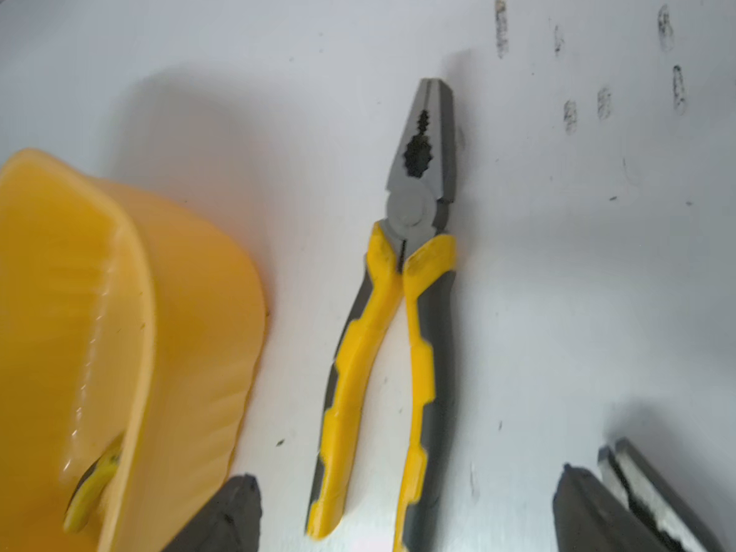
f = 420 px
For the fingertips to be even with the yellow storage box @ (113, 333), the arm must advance 16 cm.
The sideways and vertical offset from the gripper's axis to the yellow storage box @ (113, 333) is 17 cm to the left and 8 cm down.
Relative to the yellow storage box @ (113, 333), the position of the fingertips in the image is lower.
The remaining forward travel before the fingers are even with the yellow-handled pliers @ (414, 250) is 8 cm.
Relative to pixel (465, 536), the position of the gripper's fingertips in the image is higher.
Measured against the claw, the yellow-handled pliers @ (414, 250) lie right.
